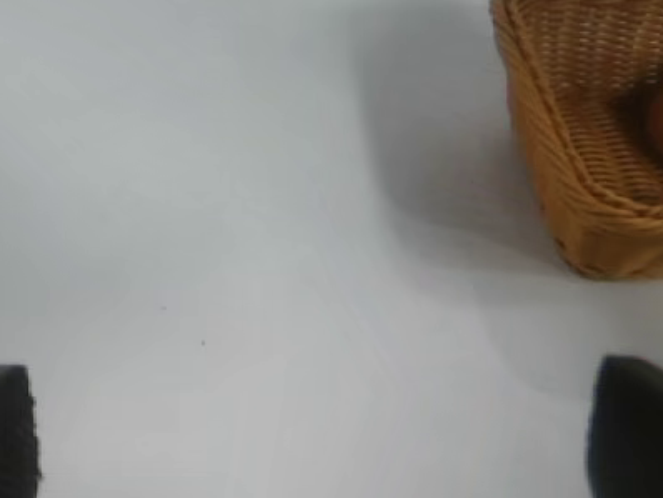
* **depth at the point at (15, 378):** 12 cm.
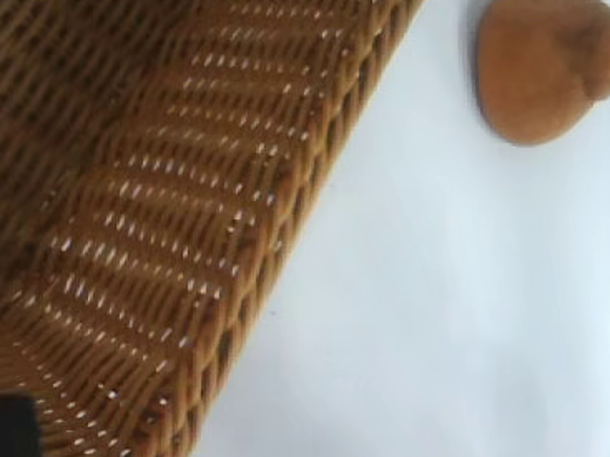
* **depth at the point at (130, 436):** 22 cm.
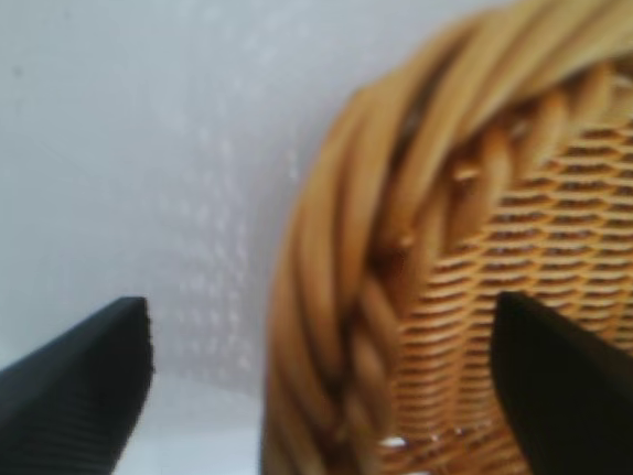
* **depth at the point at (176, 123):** 12 cm.
